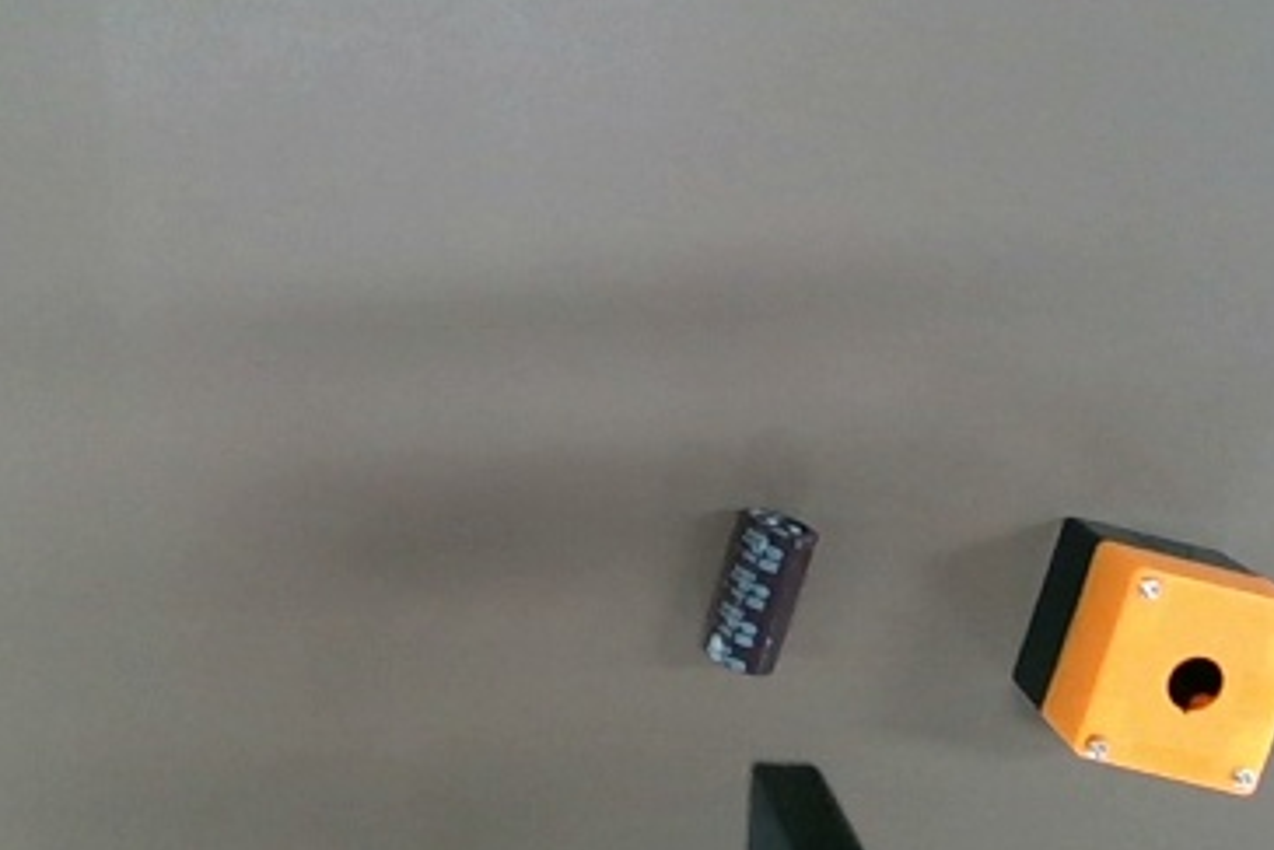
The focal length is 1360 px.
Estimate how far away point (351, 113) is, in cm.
53.8
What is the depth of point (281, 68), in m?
0.536
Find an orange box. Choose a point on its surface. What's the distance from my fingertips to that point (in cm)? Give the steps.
Where the fingertips would meet: pixel (363, 795), depth ≈ 16.4 cm
Orange box: pixel (1167, 662), depth ≈ 50.2 cm
Forward = object depth - fingertip depth = 50.2 - 16.4 = 33.8 cm
Right of the fingertips ≈ 27.7 cm
Down from the fingertips ≈ 7.5 cm
Straight-line distance = sqrt(forward^2 + right^2 + down^2) = sqrt(33.8^2 + 27.7^2 + 7.5^2) = 44.3 cm
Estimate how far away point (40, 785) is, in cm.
58.9
